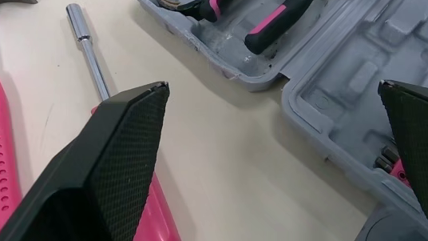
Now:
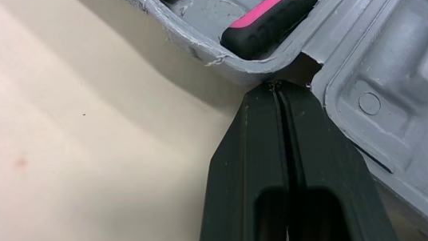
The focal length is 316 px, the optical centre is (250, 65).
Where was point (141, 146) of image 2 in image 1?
[142, 37]
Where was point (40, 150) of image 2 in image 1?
[97, 33]
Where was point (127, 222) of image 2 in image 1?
[132, 64]
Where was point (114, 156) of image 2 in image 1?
[129, 39]
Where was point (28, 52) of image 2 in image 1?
out of view
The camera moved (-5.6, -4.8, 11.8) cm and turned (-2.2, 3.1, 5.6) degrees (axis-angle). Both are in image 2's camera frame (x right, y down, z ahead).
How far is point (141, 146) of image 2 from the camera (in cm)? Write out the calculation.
Same point in image 1: (142, 37)
Lens distortion: small
With the camera's turn undone = (142, 37) rotated by (2.2, -3.1, -5.6) degrees = (119, 36)
Parallax in y = 36 − 146 = -110 px
Pixels from centre = 36 − 65 = -29 px
Depth = (focal length × move down − pixels from centre × move ahead) ÷ parallax = (316 × (-4.8) − (-29) × 11.8) ÷ (-110) = (-1516.8 − (-342.2)) ÷ (-110) = -1174.6 ÷ (-110) = 10.7 cm
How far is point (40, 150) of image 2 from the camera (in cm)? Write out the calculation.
Same point in image 1: (97, 33)
Lens distortion: small
With the camera's turn undone = (97, 33) rotated by (2.2, -3.1, -5.6) degrees = (72, 36)
Parallax in y = 36 − 150 = -114 px
Pixels from centre = 36 − 65 = -29 px
Depth = (focal length × move down − pixels from centre × move ahead) ÷ parallax = (316 × (-4.8) − (-29) × 11.8) ÷ (-114) = (-1516.8 − (-342.2)) ÷ (-114) = -1174.6 ÷ (-114) = 10.3 cm
